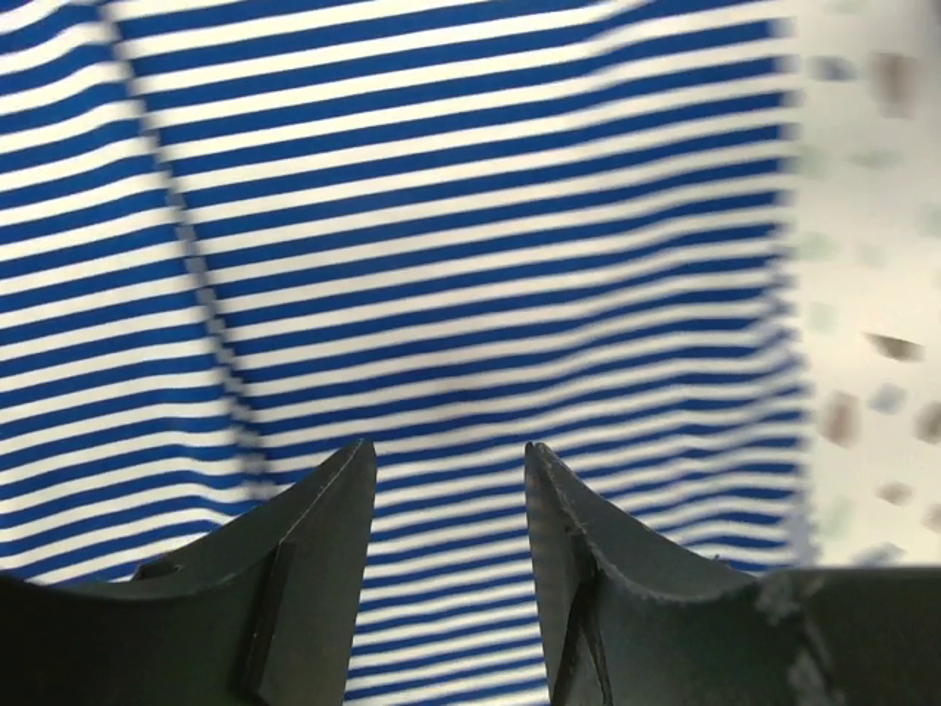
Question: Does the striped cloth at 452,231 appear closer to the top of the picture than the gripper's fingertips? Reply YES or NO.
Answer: YES

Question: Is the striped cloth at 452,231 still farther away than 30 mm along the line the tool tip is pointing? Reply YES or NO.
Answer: YES

